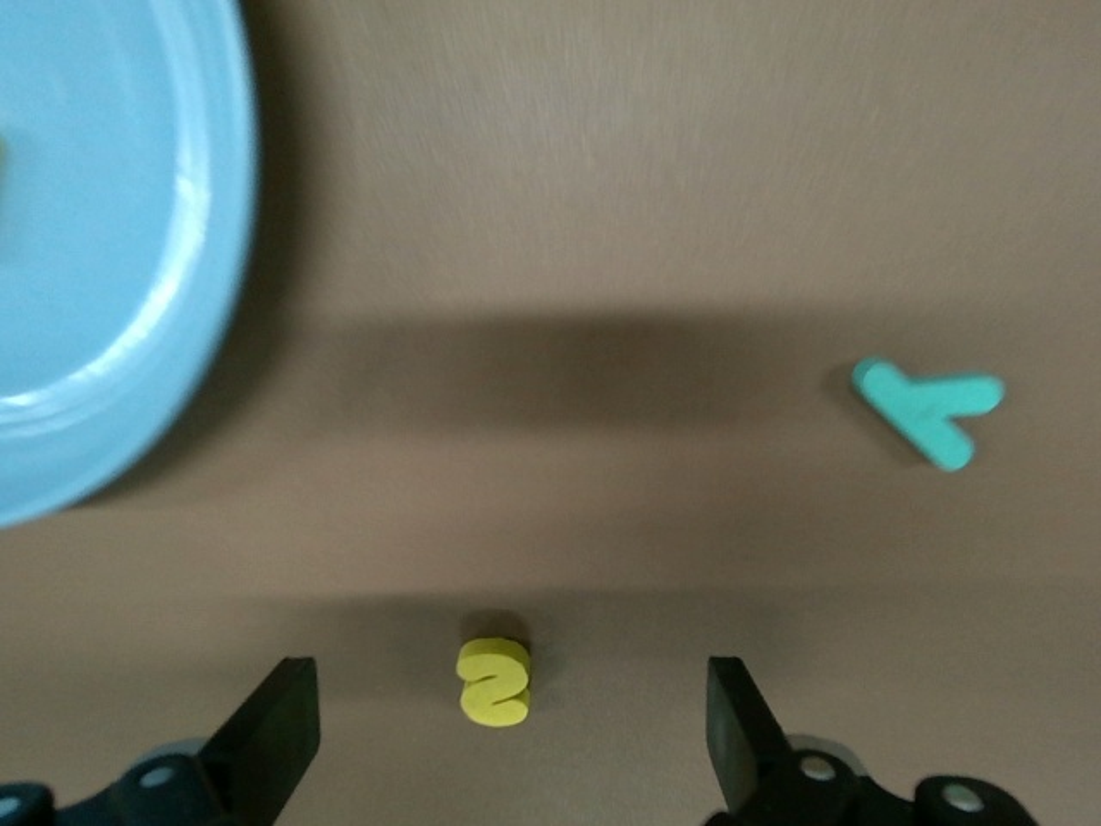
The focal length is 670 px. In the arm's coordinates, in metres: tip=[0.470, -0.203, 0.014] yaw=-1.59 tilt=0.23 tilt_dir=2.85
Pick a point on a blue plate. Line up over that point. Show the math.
Blue plate: at (128, 112)
Where the gripper would land: (523, 619)
Offset right in the picture ≈ -0.084 m
Offset up in the picture ≈ 0.130 m
Picture right, in the arm's axes = (cos(yaw), sin(yaw)) = (cos(-1.59), sin(-1.59)) = (-0.019, -1.000)
Picture up, in the arm's axes = (-sin(yaw), cos(yaw)) = (1.000, -0.019)
Move = offset right * picture right + offset up * picture up = -0.084 * (-0.019, -1.000) + 0.130 * (1.000, -0.019) = (0.132, 0.082) m
Target = tip + move = (0.470, -0.203) + (0.132, 0.082) = (0.602, -0.121) m
Distance to move = sqrt(0.132^2 + 0.082^2) = 0.155 m
Lined up to begin with (within 0.02 m)? 0.155 >= 0.02, so no
